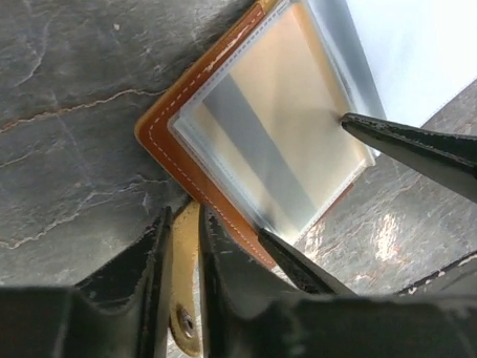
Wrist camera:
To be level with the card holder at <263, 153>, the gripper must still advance 2.4 centimeters.
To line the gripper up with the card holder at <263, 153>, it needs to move 3.1 centimeters to the right.
